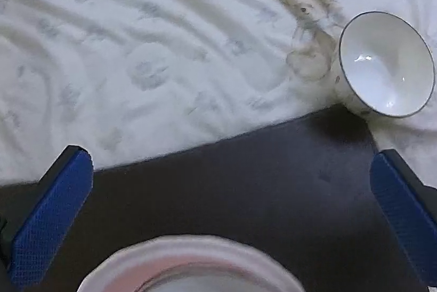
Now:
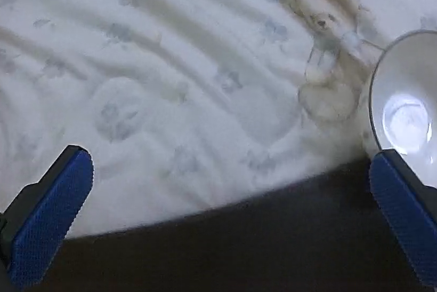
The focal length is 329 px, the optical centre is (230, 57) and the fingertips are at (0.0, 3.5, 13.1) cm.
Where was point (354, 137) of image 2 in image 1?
[329, 89]
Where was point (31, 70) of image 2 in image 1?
[73, 36]
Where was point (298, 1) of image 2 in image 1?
out of view
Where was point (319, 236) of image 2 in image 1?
[307, 161]
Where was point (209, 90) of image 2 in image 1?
[221, 53]
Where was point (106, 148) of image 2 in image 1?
[139, 95]
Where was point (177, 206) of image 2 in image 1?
[198, 136]
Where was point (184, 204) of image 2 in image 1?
[203, 134]
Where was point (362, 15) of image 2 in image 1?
[332, 5]
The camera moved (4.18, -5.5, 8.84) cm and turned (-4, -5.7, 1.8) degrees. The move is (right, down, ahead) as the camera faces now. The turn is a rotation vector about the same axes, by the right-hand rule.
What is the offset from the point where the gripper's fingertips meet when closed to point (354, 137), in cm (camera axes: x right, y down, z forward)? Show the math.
In image 1: (329, 89)
Lens distortion: large, but it mostly cancels out here
Corrected for the turn = (329, 89) rotated by (4, 5.7, -1.8) degrees = (366, 63)
Disparity in y = 63 - 137 = -74 px
Pixels from centre = 63 - 57 = 6 px
Depth = (focal length * move down - pixels from centre * move ahead) / disparity = (329 * (-5.5) - 6 * 8.84) / (-74) = (-1809.5 - 53.04) / (-74) = -1862.54 / (-74) = 25.2 cm
Right of the camera ≈ 10.2 cm
Down from the camera ≈ 6.6 cm
From the fingertips = (right, down, depth) - fingertips = (10.2, 6.6, 25.2) - (0.0, 3.5, 13.1) = (10.2, 3.1, 12.1) cm
Would the fingertips close on that exact spot? no
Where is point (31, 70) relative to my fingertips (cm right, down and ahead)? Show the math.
In image 1: (73, 36)
Lens distortion: too large to triangulate
Estimated depth ≈ 26.4 cm
Right of the camera ≈ -18.4 cm
Down from the camera ≈ 1.3 cm
From the fingertips = (right, down, depth) - fingertips = (-18.4, 1.3, 26.4) - (0.0, 3.5, 13.1) = (-18.4, -2.2, 13.3) cm
Would the fingertips close on that exact spot? no
